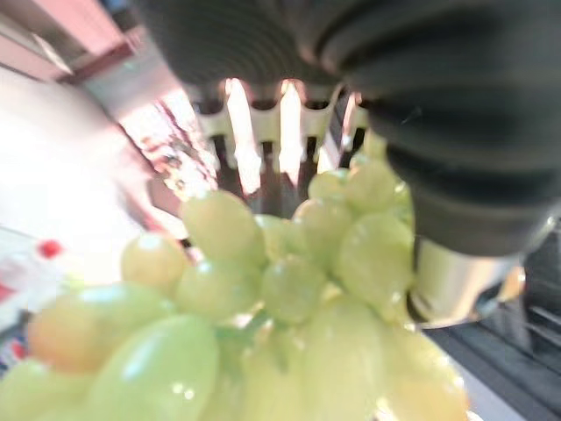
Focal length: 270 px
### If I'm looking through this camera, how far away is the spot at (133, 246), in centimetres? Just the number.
10.2

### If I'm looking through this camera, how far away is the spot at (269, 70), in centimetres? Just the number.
8.4

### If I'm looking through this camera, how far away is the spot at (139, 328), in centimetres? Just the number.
7.0

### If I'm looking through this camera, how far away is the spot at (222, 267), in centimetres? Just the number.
9.2

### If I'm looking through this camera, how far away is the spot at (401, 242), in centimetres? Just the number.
8.0

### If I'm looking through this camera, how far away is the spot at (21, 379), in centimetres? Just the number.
6.3

